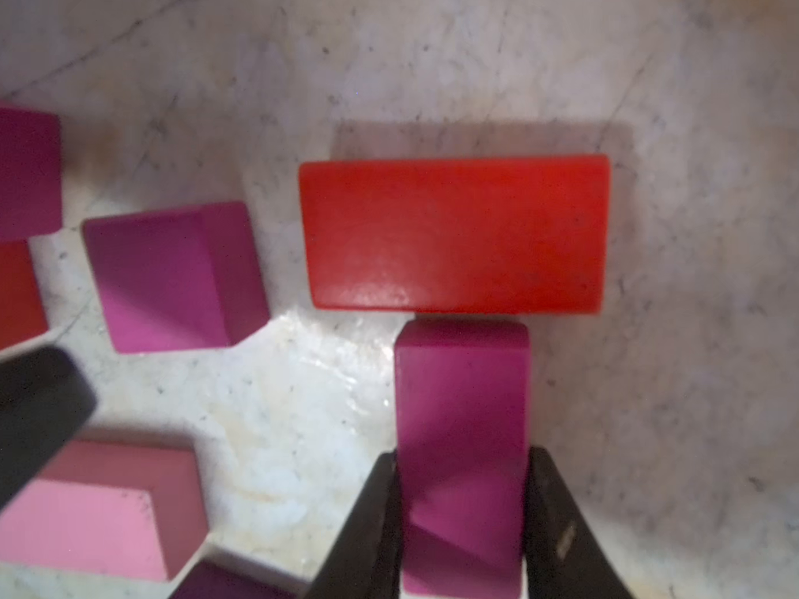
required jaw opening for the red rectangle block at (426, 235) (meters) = 0.031
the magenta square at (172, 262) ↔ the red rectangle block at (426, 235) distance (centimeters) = 5.8
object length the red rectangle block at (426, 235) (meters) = 0.064
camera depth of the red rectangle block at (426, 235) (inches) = 3.3
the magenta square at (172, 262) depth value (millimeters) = 87
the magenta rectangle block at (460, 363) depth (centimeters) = 8.5
